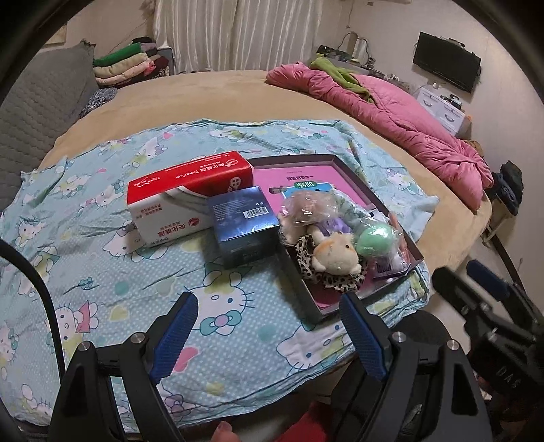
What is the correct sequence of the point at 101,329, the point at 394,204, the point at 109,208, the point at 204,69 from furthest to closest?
the point at 204,69, the point at 394,204, the point at 109,208, the point at 101,329

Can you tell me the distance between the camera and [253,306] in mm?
246

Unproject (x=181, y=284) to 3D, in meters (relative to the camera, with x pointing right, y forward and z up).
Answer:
(-0.116, 0.251, -0.061)

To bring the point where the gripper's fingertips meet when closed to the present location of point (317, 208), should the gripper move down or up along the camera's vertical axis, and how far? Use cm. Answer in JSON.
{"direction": "up", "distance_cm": 6.9}

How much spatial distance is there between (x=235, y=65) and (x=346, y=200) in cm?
287.6

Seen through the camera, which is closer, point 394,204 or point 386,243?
point 386,243

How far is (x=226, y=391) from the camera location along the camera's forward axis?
0.182m

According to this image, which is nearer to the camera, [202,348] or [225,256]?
[202,348]

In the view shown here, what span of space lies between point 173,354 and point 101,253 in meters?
0.284

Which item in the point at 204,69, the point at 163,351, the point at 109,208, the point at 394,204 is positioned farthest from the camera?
the point at 204,69

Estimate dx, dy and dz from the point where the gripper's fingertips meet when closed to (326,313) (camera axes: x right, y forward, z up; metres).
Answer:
(0.063, 0.087, -0.051)

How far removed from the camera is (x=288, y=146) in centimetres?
50.4

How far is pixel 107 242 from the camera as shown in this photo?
0.871 feet

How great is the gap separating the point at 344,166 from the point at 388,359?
0.433 metres

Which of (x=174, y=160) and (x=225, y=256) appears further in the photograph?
(x=174, y=160)

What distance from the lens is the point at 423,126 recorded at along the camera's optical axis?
0.640 metres

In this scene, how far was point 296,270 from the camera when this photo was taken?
9.58 inches

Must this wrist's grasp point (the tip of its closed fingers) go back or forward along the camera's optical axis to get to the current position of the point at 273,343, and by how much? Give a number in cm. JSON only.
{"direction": "forward", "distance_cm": 8.5}

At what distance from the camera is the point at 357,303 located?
0.098m

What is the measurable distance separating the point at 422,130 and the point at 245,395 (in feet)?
3.414

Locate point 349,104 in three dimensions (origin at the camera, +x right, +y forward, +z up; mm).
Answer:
(363, 763, 610)

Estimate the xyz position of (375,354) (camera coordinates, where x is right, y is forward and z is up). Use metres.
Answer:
(0.042, 0.066, -0.047)

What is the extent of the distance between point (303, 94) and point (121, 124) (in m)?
0.890

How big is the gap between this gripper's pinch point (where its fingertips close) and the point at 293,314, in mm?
130

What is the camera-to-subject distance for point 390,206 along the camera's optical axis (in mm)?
392

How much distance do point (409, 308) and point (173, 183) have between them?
402 mm

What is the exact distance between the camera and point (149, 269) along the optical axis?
0.821 ft
